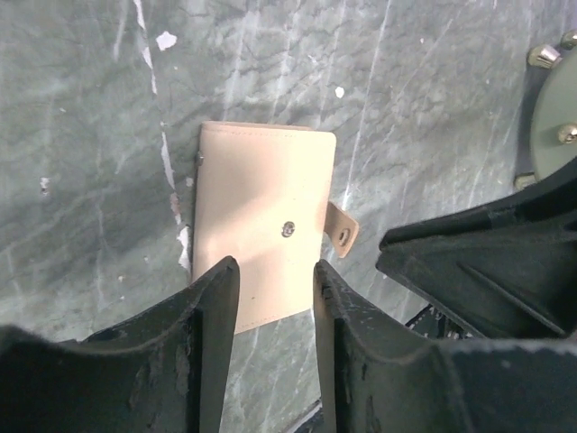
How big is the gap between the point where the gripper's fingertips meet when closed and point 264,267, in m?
0.054

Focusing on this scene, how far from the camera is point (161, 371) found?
65mm

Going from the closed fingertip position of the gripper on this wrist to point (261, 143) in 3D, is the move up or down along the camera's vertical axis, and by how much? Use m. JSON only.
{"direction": "up", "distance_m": 0.052}

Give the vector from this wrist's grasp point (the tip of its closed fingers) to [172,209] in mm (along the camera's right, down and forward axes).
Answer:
(-48, -21, 29)

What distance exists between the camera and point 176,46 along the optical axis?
16.2 cm

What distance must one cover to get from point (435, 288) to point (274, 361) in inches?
4.90

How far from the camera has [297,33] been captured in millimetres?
204

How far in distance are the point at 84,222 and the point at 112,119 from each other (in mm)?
42

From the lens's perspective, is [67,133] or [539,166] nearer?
[67,133]

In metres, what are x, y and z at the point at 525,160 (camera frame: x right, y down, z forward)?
(0.313, -0.075, 0.509)

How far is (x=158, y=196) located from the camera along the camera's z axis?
0.172m

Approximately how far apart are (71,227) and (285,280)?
10.8 centimetres

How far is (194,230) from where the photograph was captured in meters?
0.185

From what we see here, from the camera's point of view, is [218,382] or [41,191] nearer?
[218,382]

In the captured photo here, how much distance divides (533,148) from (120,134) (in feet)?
1.534

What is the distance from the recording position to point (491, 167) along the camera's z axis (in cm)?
43.6

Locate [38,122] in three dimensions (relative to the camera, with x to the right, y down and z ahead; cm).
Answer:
(-8.8, -3.3, 13.5)

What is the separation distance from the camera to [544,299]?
6.40 inches

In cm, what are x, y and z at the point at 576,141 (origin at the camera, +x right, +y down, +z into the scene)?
(31.3, -8.2, 41.7)

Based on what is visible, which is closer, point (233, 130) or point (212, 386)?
point (212, 386)

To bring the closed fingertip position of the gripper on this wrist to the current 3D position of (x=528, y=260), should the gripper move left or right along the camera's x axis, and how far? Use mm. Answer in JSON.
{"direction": "right", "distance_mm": 105}

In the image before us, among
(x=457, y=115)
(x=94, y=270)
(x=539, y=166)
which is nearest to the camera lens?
(x=94, y=270)

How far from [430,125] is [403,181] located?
5.4 cm

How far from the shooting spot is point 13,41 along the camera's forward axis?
0.413ft

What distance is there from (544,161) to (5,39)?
0.508 meters

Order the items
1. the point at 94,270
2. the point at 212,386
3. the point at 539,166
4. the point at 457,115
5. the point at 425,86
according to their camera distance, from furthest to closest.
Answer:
the point at 539,166, the point at 457,115, the point at 425,86, the point at 94,270, the point at 212,386

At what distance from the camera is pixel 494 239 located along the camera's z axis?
16.3cm
